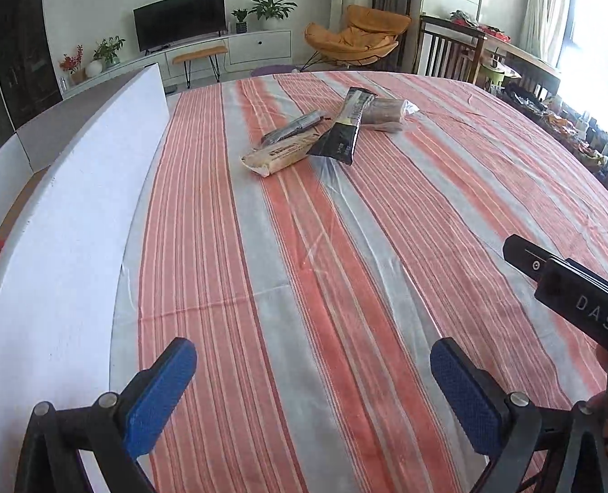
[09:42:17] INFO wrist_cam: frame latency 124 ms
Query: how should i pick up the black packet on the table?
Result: grip it gently across its narrow middle so you don't crush or tear it.
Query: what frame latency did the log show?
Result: 124 ms
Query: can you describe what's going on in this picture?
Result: a gripper with blue pads is held open over a big table covered in red and grey striped cloth, with a few packets piled toward the far side. behind it is a living room with a tv on a white cabinet, some plants and a tan lounge chair. a bright window and a cluttered surface are off to the right.
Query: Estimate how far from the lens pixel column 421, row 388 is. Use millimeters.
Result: 136 millimeters
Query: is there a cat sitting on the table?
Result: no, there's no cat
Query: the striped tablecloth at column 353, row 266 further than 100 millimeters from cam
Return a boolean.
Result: true
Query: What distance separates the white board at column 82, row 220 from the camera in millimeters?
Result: 143 millimeters
